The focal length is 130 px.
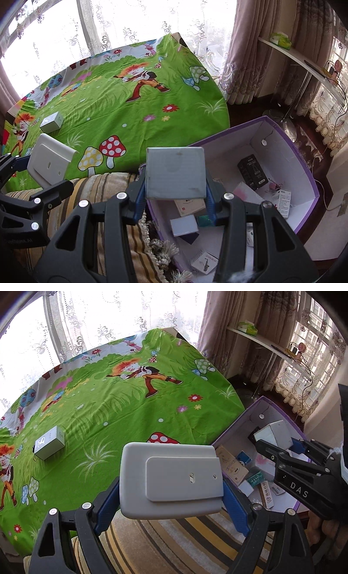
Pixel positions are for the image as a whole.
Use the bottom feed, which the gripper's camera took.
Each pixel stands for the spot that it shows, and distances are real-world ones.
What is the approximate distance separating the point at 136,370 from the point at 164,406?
0.202 metres

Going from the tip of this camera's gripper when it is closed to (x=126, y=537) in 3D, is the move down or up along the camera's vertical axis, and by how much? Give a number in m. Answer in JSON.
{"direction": "down", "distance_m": 0.104}

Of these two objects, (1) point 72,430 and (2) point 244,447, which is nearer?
(1) point 72,430

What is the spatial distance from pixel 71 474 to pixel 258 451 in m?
0.320

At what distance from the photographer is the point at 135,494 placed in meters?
0.088

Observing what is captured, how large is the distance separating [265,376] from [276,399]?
588mm

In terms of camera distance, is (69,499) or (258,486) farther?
(258,486)

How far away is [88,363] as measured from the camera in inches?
16.06

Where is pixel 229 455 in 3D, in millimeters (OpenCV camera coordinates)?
(137, 33, 293)

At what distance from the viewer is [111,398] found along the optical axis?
1.007 ft

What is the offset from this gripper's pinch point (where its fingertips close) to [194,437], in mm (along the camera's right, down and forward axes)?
(44, -43, 122)

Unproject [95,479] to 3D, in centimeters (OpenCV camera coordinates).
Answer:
(-13.5, 6.7, 20.4)

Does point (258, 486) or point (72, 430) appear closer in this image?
point (72, 430)

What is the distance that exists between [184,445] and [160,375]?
0.327 m

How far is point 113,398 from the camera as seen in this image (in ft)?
1.013

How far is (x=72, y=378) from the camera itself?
381mm

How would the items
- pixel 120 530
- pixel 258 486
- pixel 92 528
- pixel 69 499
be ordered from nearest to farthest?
1. pixel 92 528
2. pixel 120 530
3. pixel 69 499
4. pixel 258 486

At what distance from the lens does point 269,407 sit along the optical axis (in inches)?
13.25

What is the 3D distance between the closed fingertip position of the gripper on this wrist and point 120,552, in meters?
0.144

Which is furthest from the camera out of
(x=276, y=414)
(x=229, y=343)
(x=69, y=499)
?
(x=229, y=343)

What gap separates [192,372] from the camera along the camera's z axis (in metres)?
0.350

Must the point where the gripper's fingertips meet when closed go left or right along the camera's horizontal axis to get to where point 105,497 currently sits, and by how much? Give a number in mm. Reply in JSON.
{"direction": "left", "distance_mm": 44}

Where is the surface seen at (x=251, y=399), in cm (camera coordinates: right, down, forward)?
(81.9, -43.1, 115.8)

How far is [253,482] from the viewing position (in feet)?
0.923

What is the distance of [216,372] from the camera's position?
0.339m

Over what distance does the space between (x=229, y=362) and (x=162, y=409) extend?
1.214 metres

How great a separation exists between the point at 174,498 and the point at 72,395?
1.467 ft
